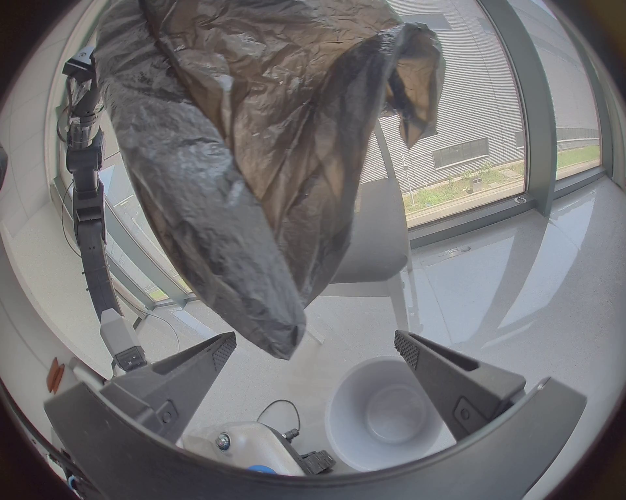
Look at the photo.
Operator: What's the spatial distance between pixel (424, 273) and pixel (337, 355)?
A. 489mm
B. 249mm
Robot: A.
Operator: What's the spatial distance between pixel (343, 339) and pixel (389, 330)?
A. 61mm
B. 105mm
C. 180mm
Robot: C.
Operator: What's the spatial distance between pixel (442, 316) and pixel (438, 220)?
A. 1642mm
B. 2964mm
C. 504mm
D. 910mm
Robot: C.
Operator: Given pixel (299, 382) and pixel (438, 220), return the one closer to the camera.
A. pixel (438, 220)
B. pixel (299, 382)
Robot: B.
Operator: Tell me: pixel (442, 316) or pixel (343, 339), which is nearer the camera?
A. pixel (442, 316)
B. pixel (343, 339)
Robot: A.
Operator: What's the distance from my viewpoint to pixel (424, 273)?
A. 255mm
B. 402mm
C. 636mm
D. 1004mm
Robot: C.
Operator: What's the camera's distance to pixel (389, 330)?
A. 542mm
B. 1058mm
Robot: A.
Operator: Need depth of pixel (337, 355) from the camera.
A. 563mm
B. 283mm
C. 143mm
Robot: A.
